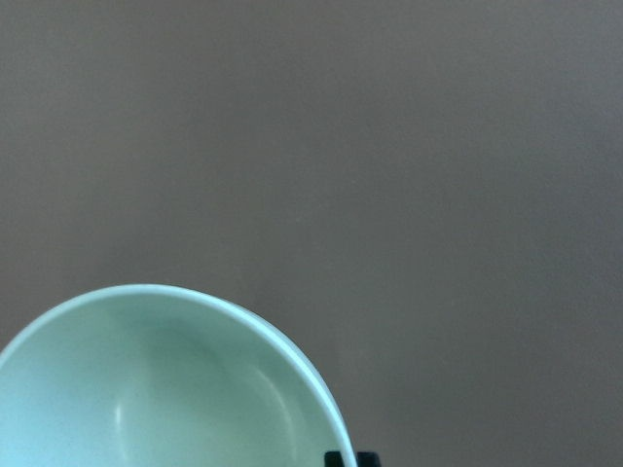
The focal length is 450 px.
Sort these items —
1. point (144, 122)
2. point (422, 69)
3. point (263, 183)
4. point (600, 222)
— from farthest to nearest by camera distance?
point (144, 122)
point (263, 183)
point (422, 69)
point (600, 222)

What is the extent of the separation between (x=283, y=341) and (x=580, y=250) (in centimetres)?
12.5

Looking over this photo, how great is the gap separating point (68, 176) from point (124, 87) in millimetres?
60

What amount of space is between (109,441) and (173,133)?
0.146 m

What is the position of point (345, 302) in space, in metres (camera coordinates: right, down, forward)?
(0.015, 0.031, 0.202)

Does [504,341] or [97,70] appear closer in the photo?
[504,341]

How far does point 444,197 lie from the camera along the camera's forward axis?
0.621ft

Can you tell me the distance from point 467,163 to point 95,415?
0.187 m

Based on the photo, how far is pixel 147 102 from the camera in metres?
0.238

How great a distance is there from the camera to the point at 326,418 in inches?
7.39

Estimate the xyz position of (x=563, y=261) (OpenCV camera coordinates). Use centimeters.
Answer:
(9.8, 1.1, 17.5)

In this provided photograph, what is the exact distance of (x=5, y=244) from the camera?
267 mm

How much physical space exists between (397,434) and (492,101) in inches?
5.73

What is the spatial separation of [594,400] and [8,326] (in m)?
0.302

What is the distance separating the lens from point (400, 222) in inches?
7.67

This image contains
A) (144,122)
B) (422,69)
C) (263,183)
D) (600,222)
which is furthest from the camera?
(144,122)

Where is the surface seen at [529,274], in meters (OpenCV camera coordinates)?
(0.086, 0.017, 0.179)

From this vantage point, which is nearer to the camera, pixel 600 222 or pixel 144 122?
pixel 600 222

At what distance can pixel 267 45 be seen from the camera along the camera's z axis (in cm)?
21.7

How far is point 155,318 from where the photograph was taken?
0.187 metres

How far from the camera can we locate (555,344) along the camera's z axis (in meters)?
0.175

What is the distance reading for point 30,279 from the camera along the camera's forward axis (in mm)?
260
